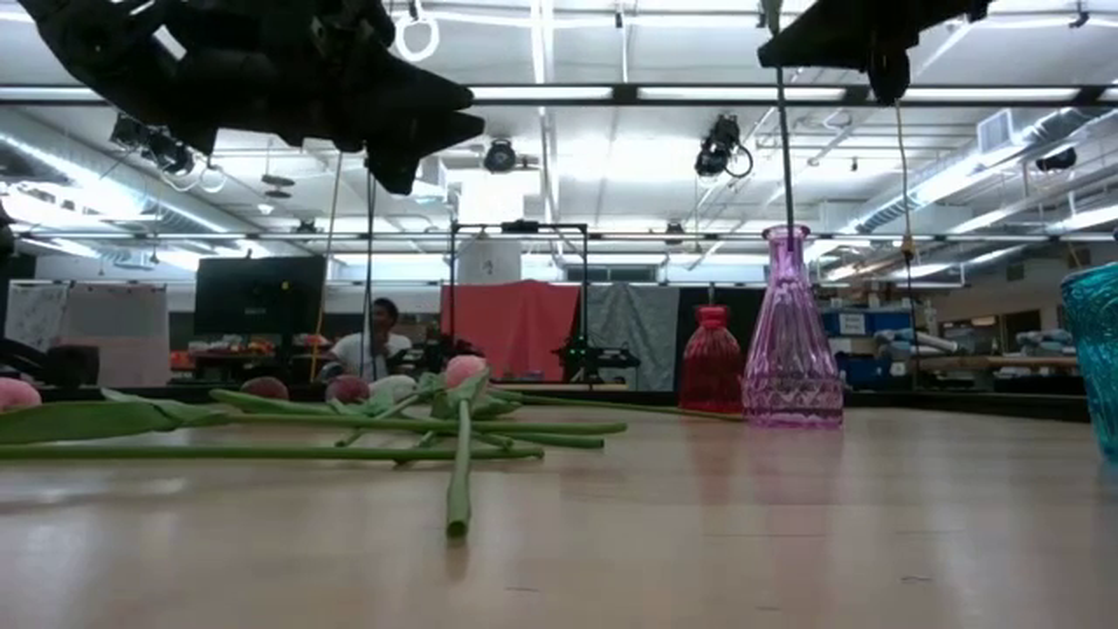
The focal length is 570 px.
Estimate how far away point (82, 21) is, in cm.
36.9
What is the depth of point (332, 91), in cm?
36.3
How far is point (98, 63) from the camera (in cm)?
36.8
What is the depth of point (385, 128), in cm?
42.2
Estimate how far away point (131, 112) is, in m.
0.412
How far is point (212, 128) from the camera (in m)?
0.422
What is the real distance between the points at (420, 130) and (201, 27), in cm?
16.8
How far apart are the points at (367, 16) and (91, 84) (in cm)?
18.5
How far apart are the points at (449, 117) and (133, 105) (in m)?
0.221
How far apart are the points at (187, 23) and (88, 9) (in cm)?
5.7
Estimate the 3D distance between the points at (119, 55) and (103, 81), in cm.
2.3
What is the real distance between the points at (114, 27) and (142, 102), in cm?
4.8
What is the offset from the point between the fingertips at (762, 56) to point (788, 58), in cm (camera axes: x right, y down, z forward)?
1.5, 0.8, -1.4
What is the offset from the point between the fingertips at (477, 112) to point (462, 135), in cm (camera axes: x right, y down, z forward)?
-1.3, 1.1, 1.5
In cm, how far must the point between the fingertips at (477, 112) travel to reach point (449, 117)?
3.2
